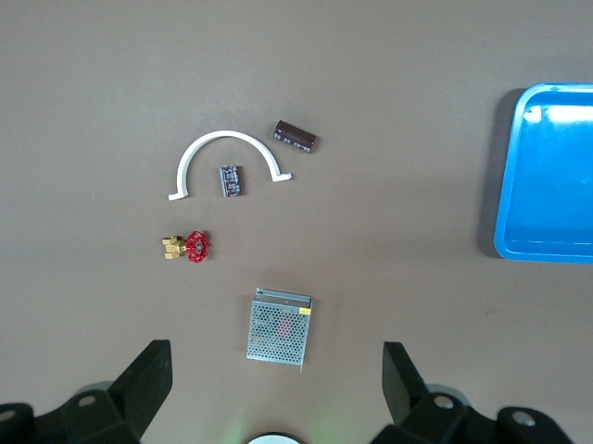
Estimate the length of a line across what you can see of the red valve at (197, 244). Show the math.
Actual span ≈ 5.0 cm
Opposite edges: (197, 231), (197, 262)
Span in pixels = 262 - 231 = 31 px
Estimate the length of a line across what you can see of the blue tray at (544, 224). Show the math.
Actual span ≈ 26.1 cm
Opposite edges: (543, 84), (543, 261)
Span in pixels = 261 - 84 = 177 px
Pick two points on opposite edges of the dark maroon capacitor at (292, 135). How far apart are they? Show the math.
Actual span ≈ 6.2 cm
Opposite edges: (275, 128), (312, 144)
Span in pixels = √((312 - 275)² + (144 - 128)²) = 40 px
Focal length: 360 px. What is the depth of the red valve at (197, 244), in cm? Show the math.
Distance = focal length × actual span / span in pixels = 360 × 5.0 / 31 = 58.1 cm
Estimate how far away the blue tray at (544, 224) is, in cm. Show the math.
Distance = focal length × actual span / span in pixels = 360 × 26.1 / 177 = 53.1 cm
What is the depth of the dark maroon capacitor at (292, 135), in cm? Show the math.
Distance = focal length × actual span / span in pixels = 360 × 6.2 / 40 = 55.8 cm
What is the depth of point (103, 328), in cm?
66.4
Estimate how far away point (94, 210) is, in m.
0.614
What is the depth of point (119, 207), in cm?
61.0
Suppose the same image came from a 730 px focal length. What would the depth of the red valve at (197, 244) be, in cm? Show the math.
Distance = focal length × actual span / span in pixels = 730 × 5.0 / 31 = 117.7 cm
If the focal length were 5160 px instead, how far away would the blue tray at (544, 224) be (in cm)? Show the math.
Distance = focal length × actual span / span in pixels = 5160 × 26.1 / 177 = 760.9 cm
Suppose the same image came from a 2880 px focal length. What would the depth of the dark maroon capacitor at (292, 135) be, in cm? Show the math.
Distance = focal length × actual span / span in pixels = 2880 × 6.2 / 40 = 446.4 cm
